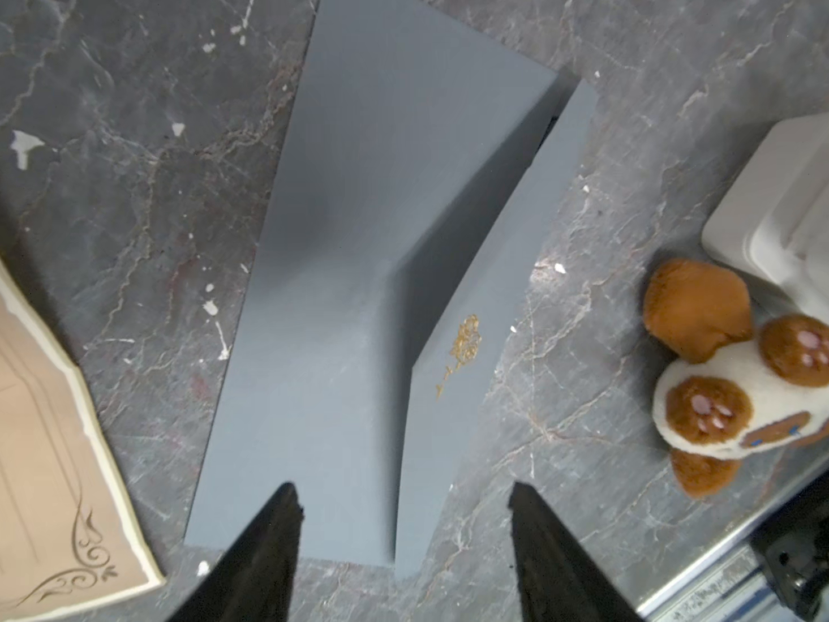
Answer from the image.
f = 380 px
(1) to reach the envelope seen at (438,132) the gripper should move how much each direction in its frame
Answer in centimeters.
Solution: 0.8 cm right, 7.1 cm up and 8.8 cm forward from the fingertips.
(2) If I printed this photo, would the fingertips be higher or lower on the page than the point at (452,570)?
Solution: The fingertips are higher in the photo.
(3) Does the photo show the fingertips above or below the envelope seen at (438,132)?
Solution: The fingertips appear below the envelope seen at (438,132) in the photo.
